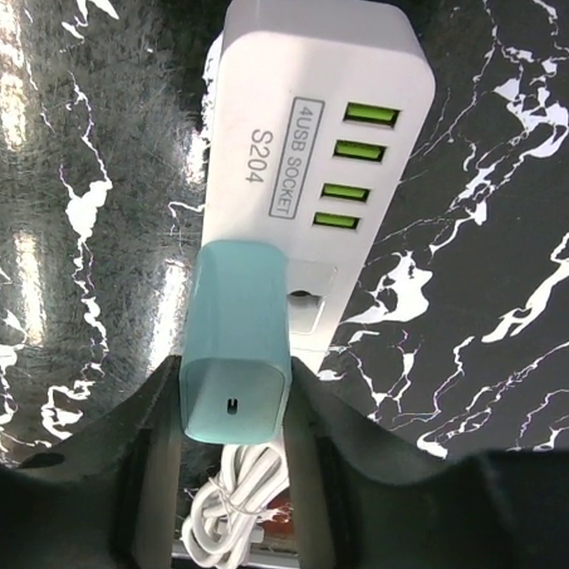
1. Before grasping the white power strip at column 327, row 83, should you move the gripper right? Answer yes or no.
Yes.
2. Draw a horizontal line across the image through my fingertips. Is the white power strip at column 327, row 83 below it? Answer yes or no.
No.
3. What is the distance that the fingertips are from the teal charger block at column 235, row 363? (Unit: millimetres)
29mm.
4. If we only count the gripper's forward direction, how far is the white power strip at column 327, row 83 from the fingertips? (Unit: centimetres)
2.4cm.
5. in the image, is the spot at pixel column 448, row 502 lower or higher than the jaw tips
Lower.
